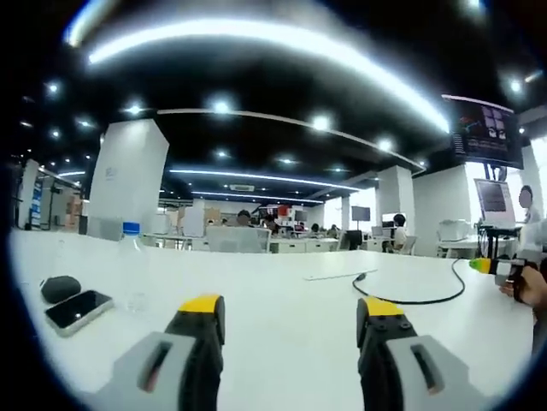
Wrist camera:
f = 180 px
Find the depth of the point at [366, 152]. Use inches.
Its depth is about 155.9 inches.
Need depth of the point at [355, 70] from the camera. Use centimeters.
172.0 centimeters.
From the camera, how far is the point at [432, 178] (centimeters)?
About 401.1 centimeters from the camera.
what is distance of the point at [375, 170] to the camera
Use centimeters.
I'd say 481.6 centimeters.
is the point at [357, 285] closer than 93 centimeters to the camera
yes
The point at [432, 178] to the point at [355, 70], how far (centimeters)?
approx 420.9 centimeters
